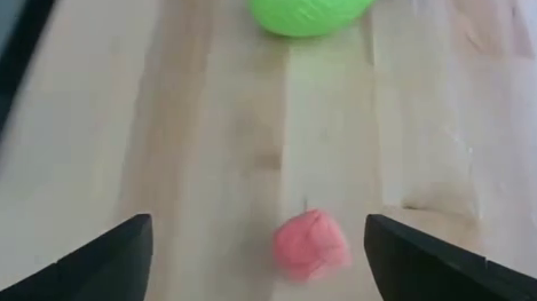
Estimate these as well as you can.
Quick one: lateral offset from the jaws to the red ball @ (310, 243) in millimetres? My estimate is 19 mm to the right.
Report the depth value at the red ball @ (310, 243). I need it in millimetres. Looks like 141 mm.
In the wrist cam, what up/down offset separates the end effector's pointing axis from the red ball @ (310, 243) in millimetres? The red ball @ (310, 243) is 21 mm down.
